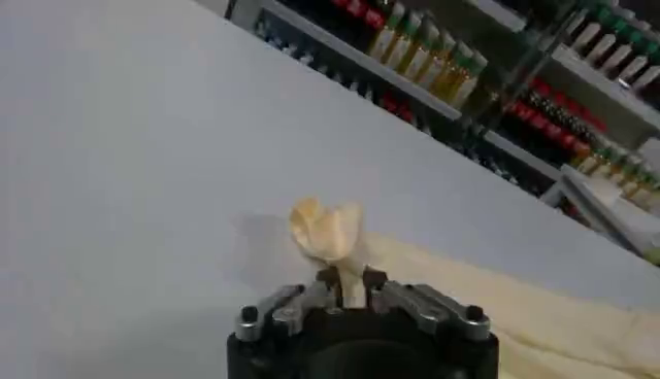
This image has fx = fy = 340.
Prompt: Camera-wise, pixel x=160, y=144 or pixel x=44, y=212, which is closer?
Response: pixel x=44, y=212

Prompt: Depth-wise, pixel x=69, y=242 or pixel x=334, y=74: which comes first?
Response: pixel x=69, y=242

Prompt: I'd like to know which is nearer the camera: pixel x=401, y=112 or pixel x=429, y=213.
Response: pixel x=429, y=213

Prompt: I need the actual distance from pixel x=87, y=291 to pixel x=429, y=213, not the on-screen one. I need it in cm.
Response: 31.7 centimetres

